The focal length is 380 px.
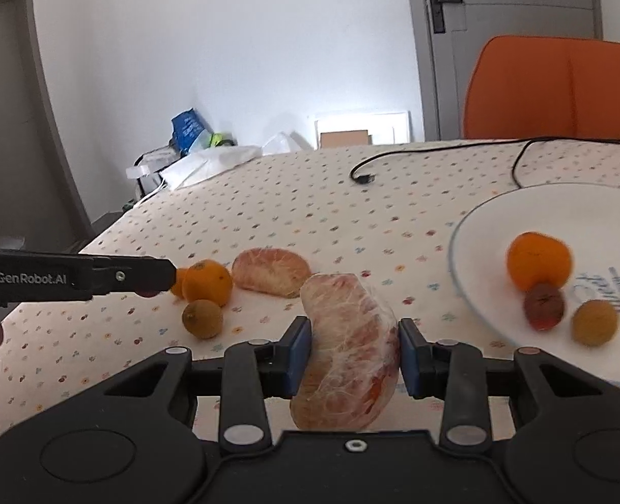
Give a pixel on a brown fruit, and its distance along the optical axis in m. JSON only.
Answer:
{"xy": [202, 319], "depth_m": 0.242}

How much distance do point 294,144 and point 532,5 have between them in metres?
1.295

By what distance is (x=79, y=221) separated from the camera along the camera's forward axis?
2.495 meters

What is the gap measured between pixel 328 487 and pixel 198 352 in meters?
0.213

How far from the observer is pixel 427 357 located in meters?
0.098

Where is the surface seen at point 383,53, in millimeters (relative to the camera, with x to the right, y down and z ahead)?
(317, -905, 1546)

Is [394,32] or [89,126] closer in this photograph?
[394,32]

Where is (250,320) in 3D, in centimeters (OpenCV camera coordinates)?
(-4.2, 4.8, 26.2)

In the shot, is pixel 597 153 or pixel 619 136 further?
pixel 619 136

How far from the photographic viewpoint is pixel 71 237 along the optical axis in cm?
251.0

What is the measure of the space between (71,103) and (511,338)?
9.970 ft

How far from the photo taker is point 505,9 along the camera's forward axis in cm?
123.2

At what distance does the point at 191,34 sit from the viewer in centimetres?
175.8

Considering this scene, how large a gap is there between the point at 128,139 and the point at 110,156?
251mm

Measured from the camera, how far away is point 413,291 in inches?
9.86

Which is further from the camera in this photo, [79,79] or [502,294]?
[79,79]

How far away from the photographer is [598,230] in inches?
9.01

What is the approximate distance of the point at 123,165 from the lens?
2390 millimetres
